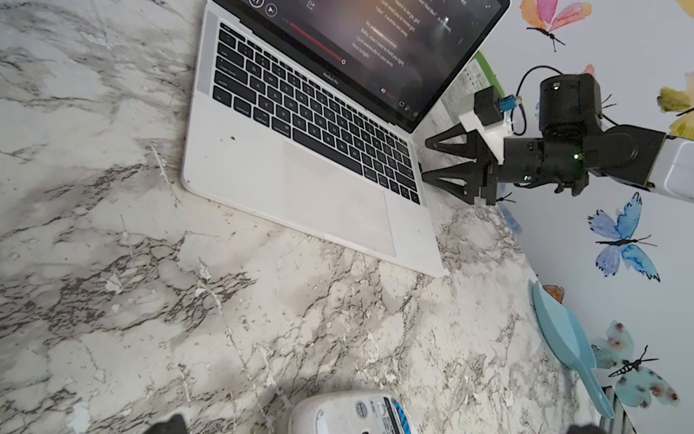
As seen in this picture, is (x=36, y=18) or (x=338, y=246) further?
(x=338, y=246)

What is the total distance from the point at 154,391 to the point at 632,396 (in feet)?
2.641

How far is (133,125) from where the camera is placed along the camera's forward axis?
29.7 cm

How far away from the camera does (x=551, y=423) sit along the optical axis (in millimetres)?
514

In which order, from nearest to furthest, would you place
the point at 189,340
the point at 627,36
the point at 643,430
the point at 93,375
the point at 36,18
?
the point at 93,375
the point at 189,340
the point at 36,18
the point at 627,36
the point at 643,430

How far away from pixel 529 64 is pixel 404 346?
576 mm

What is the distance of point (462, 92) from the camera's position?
0.764m

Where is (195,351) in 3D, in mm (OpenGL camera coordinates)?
(-91, -77, -253)

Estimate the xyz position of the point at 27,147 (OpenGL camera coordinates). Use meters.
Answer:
(-0.184, 0.038, -0.245)

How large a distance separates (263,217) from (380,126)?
25.3cm

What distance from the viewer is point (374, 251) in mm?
400

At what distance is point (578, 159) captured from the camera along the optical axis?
47.2cm

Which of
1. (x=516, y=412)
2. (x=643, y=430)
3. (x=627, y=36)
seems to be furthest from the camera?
(x=643, y=430)

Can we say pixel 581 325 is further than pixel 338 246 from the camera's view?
Yes

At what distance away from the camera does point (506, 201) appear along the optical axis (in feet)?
2.600

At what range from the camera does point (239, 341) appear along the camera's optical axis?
27.4 cm

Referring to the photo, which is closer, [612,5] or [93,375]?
[93,375]

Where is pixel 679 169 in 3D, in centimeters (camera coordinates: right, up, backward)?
(35.0, 4.7, -40.0)

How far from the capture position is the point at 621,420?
67.6cm

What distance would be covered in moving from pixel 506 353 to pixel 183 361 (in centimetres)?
41.4

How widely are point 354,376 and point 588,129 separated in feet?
1.263

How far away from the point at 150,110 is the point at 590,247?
2.372 feet

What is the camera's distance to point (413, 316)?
0.415 meters
